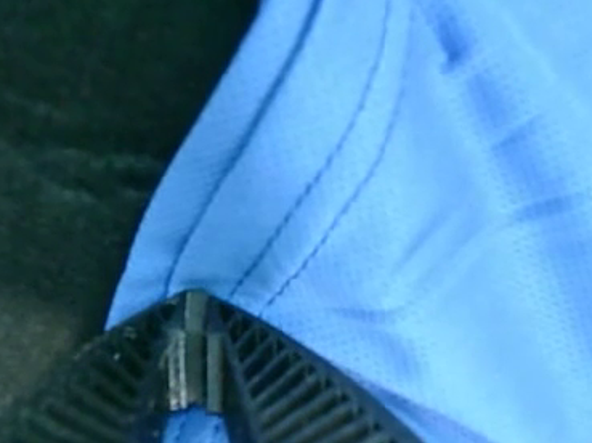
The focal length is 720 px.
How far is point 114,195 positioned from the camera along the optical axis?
0.147 m

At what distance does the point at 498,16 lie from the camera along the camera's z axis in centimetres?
14.6

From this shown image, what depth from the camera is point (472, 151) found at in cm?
15.0

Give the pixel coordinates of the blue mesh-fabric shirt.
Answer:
(523,138)

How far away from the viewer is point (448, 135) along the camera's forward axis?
148mm

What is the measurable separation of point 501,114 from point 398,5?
31 mm

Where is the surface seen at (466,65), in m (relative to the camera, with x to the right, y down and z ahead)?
(0.034, -0.032, 0.146)

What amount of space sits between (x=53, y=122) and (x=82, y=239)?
24mm

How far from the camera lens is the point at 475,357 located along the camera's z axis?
0.514ft

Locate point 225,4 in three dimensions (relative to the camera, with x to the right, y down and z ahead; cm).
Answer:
(-1.4, -4.4, 14.4)

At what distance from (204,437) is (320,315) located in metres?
0.032

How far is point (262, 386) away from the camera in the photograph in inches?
4.13

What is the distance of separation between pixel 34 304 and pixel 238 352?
0.058 metres

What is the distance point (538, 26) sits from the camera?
149 millimetres

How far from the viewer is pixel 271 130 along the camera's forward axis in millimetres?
134
